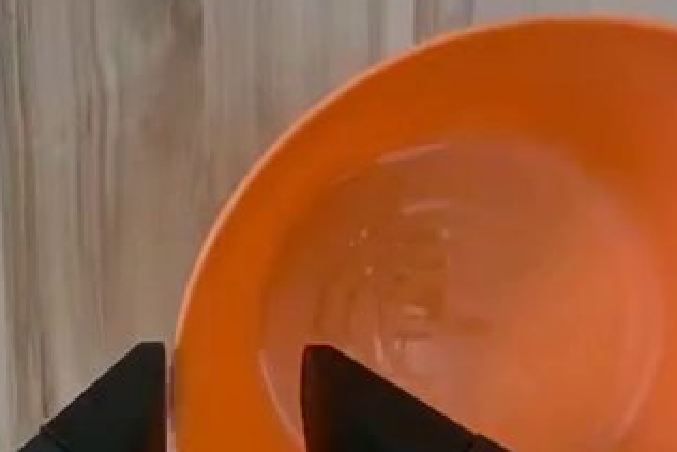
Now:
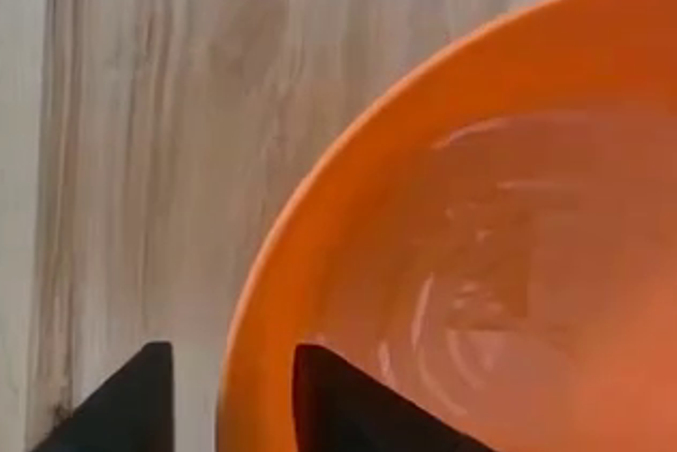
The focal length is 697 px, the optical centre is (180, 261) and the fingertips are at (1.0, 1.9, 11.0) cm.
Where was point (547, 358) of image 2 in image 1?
[457, 355]
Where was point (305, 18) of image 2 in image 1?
[218, 88]
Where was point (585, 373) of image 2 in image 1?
[492, 364]
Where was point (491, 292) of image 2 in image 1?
[406, 304]
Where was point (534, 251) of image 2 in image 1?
[439, 266]
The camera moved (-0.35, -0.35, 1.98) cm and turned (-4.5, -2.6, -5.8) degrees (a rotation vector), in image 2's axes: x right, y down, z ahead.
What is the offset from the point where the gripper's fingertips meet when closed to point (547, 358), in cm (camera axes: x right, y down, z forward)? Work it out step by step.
In image 1: (457, 355)
Lens distortion: small
With the camera's turn undone = (457, 355) rotated by (4.5, 2.6, 5.8) degrees = (483, 330)
Shift in x = 483 − 547 = -64 px
Pixels from centre = 483 − 180 = 303 px
Depth = (focal length × move right − pixels from centre × move ahead) ÷ shift = (697 × (-0.35) − 303 × 1.98) ÷ (-64) = (-243.95 − 599.94) ÷ (-64) = -843.89 ÷ (-64) = 13.2 cm
Right of the camera = (x − centre x) × depth ÷ focal length = (547 − 180) × 13.2 ÷ 697 = 7.0 cm
Down from the camera = (y − centre y) × depth ÷ focal length = (358 − 261) × 13.2 ÷ 697 = 1.8 cm
Offset = (right, down, depth) − fingertips = (7.0, 1.8, 13.2) − (1.0, 1.9, 11.0) = (6.0, -0.1, 2.2) cm
Is that point where the fingertips would close? no
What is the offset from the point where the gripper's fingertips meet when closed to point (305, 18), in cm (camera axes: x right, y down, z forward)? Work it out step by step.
In image 1: (218, 88)
Lens distortion: small
With the camera's turn undone = (218, 88) rotated by (4.5, 2.6, 5.8) degrees = (272, 34)
Shift in x = 272 − 305 = -33 px
Pixels from centre = 272 − 180 = 92 px
Depth = (focal length × move right − pixels from centre × move ahead) ÷ shift = (697 × (-0.35) − 92 × 1.98) ÷ (-33) = (-243.95 − 182.16) ÷ (-33) = -426.11 ÷ (-33) = 12.9 cm
Right of the camera = (x − centre x) × depth ÷ focal length = (305 − 180) × 12.9 ÷ 697 = 2.3 cm
Down from the camera = (y − centre y) × depth ÷ focal length = (18 − 261) × 12.9 ÷ 697 = -4.5 cm
Offset = (right, down, depth) − fingertips = (2.3, -4.5, 12.9) − (1.0, 1.9, 11.0) = (1.3, -6.4, 1.9) cm
Is that point where the fingertips would close? no
